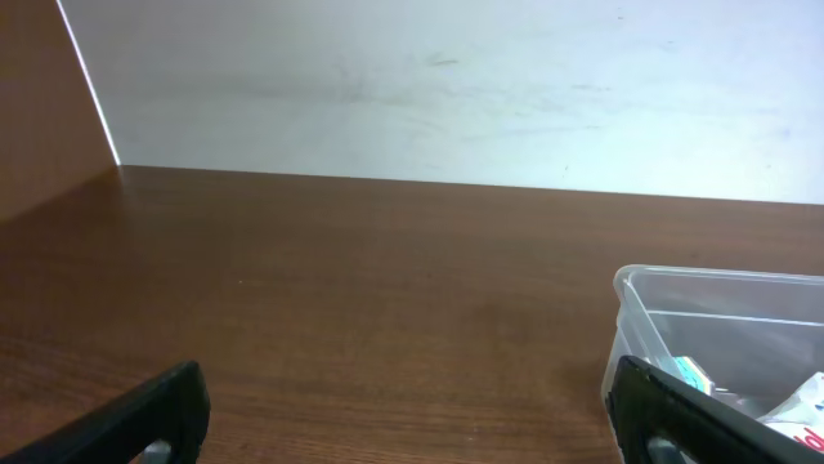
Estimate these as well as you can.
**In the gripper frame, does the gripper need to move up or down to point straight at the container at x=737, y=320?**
down

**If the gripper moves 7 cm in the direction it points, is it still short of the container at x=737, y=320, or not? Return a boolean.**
true

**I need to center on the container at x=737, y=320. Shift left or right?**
right

